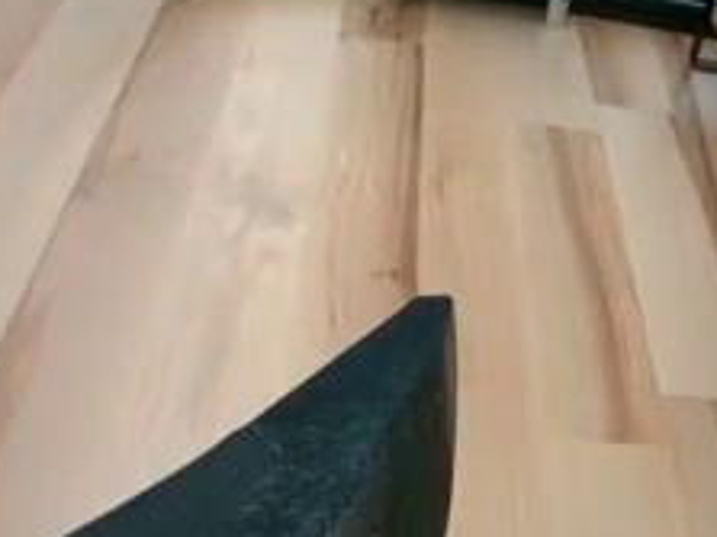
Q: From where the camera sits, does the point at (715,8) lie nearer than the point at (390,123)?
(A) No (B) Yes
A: (A)
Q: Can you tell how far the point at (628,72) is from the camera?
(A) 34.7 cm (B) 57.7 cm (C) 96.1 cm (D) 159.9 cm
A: (B)
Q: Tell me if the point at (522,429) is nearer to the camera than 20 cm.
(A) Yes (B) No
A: (B)
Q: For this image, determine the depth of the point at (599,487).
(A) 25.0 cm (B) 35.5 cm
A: (B)
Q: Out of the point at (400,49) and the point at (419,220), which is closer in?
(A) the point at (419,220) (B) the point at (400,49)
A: (A)
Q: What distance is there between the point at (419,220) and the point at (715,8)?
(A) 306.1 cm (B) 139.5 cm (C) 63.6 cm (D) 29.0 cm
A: (D)
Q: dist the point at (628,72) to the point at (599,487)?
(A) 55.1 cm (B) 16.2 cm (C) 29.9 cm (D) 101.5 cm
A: (C)
